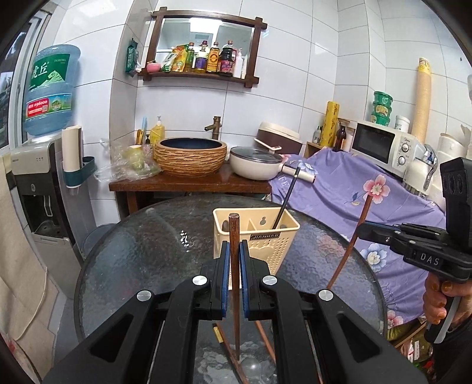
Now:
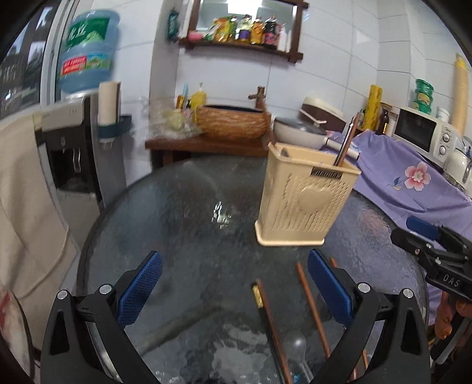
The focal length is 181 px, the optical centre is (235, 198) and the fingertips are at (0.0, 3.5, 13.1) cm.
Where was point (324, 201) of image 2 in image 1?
[267, 253]
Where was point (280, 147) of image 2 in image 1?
[222, 220]
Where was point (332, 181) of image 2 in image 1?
[270, 240]
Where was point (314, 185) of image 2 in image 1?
[255, 245]
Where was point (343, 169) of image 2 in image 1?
[280, 230]
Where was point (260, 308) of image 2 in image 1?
[221, 343]
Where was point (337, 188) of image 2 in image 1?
[277, 243]
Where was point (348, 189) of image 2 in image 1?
[289, 240]
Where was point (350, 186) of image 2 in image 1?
[290, 239]
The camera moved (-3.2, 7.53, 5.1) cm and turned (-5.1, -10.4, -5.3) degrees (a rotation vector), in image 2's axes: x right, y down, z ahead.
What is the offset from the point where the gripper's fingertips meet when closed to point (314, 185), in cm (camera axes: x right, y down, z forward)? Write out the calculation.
In image 1: (255, 245)
Lens distortion: small
With the camera's turn undone = (255, 245) rotated by (5.1, 10.4, 5.3) degrees = (285, 233)
Disparity in y = 233 − 185 = 48 px
Pixels from centre = 233 − 198 = 35 px
Depth = (focal length × move down − pixels from centre × move ahead) / disparity = (181 × 7.53 − 35 × 5.1) / 48 = (1362.93 − 178.5) / 48 = 1184.43 / 48 = 24.7 cm
Right of the camera ≈ 11.5 cm
Down from the camera ≈ -1.9 cm
From the fingertips = (right, down, depth) − fingertips = (11.5, -1.9, 24.7) − (0.0, 3.5, 13.1) = (11.5, -5.4, 11.6) cm
Between the fingers? no
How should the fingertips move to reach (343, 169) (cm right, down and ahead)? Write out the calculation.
In image 1: (280, 230)
Lens distortion: too large to triangulate
Depth ≈ 22.2 cm
Right of the camera ≈ 15.2 cm
Down from the camera ≈ -4.1 cm
From the fingertips = (right, down, depth) − fingertips = (15.2, -4.1, 22.2) − (0.0, 3.5, 13.1) = (15.2, -7.6, 9.1) cm
Between the fingers? no
